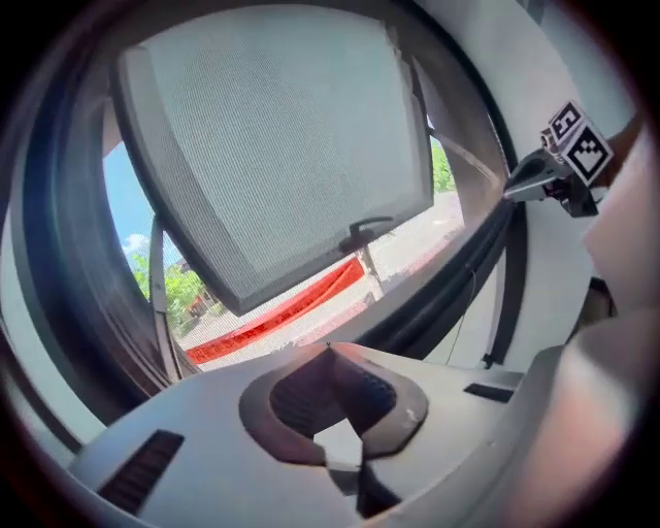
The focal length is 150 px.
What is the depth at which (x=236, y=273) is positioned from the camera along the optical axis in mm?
367

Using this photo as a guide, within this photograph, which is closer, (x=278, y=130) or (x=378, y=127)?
(x=278, y=130)

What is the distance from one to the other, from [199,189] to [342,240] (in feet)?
1.274

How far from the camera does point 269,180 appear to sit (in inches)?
12.51

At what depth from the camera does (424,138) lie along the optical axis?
0.414 m

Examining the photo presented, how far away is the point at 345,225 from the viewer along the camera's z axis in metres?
0.457

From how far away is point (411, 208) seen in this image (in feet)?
1.786

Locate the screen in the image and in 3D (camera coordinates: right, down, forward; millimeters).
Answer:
[279,156], at (-114, -240, 303)

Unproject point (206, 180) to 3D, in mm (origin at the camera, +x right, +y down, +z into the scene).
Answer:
(-261, -172, 255)

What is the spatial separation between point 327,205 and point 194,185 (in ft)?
1.051

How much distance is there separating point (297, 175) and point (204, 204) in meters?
0.220

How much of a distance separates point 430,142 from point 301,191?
49.9 centimetres

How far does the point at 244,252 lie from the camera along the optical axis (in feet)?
1.172

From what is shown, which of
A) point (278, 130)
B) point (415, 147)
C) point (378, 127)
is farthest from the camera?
point (415, 147)

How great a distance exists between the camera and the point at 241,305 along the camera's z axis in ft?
1.263

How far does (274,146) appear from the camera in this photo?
0.949 ft

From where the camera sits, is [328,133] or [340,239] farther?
[340,239]

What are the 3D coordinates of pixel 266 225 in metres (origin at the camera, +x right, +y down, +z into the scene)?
(-0.155, -0.091, 0.357)
